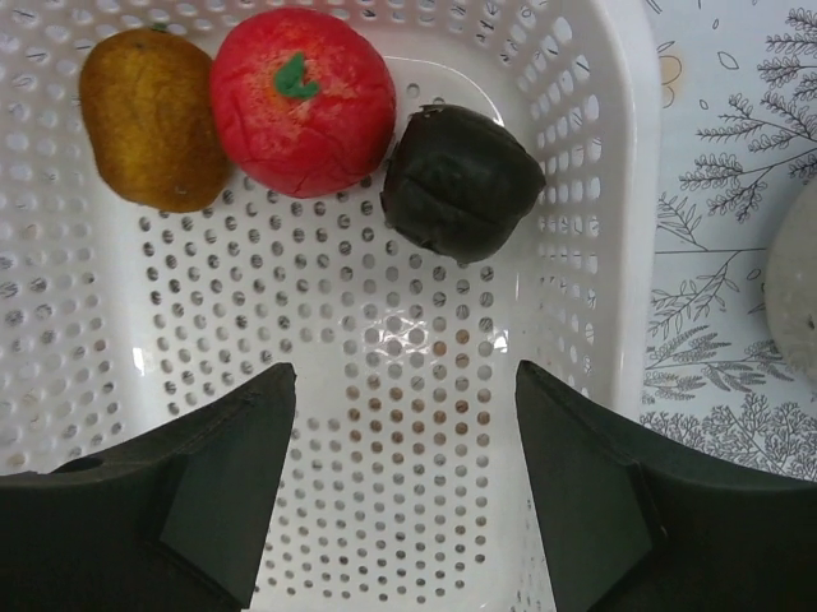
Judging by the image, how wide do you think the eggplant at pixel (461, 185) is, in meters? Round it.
Maybe 0.05 m.
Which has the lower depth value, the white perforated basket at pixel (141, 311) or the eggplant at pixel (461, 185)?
The eggplant is the nearer one.
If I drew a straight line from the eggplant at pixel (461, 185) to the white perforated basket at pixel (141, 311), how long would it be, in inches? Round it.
7 in or so.
